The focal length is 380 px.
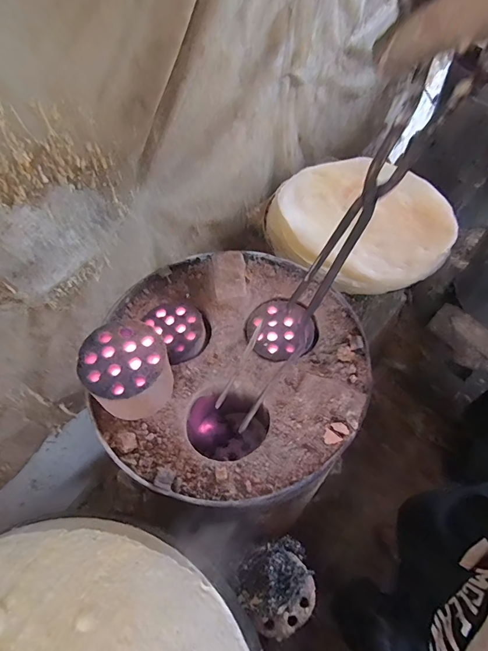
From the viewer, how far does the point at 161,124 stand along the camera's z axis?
0.619m

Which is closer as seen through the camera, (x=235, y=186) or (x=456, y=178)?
(x=235, y=186)

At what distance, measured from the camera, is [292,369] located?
0.526 m

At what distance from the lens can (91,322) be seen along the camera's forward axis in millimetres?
724

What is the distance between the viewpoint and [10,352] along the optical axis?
62.5cm

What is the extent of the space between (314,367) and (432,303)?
0.994 m

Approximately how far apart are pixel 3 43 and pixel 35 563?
0.541 m

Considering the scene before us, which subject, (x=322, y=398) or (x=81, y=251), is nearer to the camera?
(x=322, y=398)

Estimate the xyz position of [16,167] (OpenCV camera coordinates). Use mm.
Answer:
(-287, -200, 482)

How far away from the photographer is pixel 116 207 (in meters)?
0.645

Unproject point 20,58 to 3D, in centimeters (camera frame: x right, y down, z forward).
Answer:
(-25.1, -29.9, 42.8)

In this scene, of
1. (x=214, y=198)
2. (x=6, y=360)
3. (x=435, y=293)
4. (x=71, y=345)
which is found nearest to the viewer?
(x=6, y=360)

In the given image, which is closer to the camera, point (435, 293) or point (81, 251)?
point (81, 251)

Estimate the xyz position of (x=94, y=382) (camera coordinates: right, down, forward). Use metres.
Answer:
(-0.166, 0.064, 0.423)

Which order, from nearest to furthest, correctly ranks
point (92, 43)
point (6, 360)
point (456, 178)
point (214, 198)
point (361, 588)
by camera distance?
point (92, 43) → point (6, 360) → point (214, 198) → point (361, 588) → point (456, 178)

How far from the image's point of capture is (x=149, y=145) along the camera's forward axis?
0.629 meters

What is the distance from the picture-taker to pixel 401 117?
231 millimetres

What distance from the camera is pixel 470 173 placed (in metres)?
1.082

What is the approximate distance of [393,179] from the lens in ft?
0.827

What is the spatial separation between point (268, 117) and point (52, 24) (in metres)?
0.504

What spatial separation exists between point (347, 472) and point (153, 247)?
893 millimetres

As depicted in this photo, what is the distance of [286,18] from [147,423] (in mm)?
777

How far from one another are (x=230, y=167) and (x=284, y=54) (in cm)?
24.5
